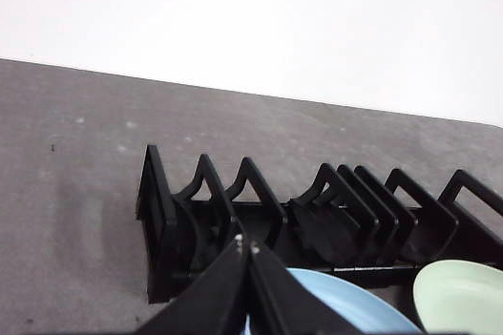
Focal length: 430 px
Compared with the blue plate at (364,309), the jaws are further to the left in the image.
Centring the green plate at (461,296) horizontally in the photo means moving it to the left.
